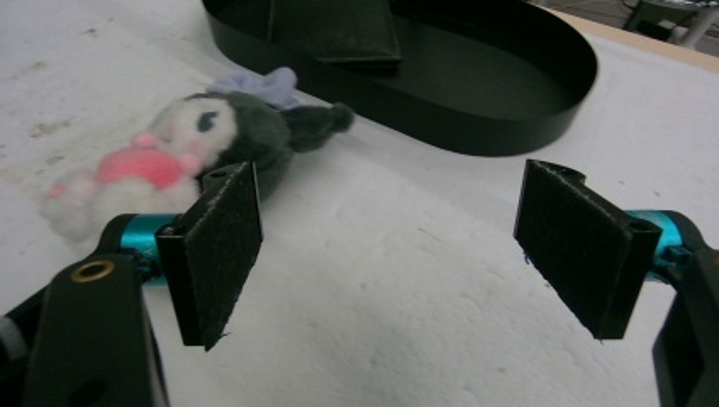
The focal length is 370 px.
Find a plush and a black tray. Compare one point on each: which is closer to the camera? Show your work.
Plush: at (226, 126), depth ~ 15.4 cm
Black tray: at (482, 92), depth ~ 25.9 cm
Compare the depths: 15.4 < 25.9
Closer: plush
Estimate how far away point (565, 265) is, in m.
0.090
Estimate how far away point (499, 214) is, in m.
0.197
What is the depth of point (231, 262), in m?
0.090
